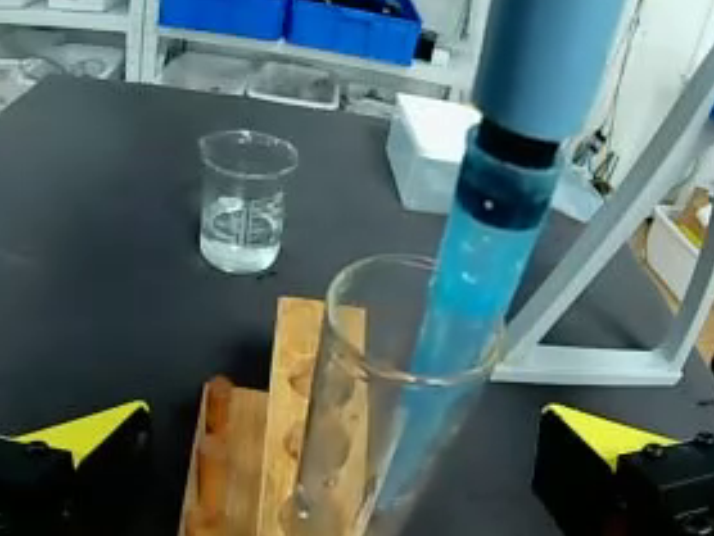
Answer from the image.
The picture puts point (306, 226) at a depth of 438 millimeters.
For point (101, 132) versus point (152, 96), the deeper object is point (152, 96).
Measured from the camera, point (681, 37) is 2150 millimeters away.
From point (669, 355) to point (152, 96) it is 590 millimeters.
